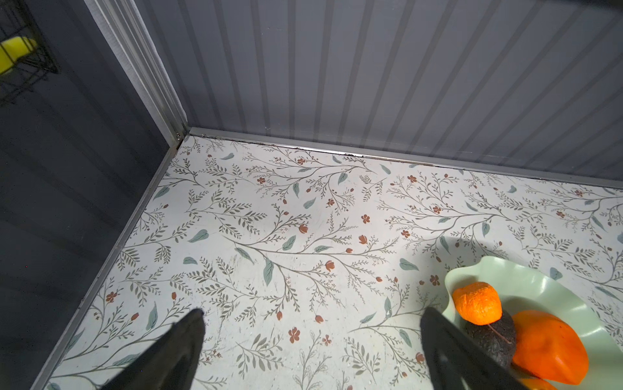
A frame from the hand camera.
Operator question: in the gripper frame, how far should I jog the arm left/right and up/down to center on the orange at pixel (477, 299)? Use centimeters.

20.8 cm to the right, 14.4 cm down

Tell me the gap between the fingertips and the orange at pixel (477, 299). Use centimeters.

About 28.2 cm

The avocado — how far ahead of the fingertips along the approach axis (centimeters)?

About 9.5 cm

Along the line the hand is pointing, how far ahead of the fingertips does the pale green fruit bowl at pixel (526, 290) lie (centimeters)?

About 16.0 cm

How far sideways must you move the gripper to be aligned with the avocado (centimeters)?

23.4 cm to the right

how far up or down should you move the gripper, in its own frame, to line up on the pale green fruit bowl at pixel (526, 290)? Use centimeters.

17.1 cm down

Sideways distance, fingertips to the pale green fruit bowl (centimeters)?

31.6 cm to the right

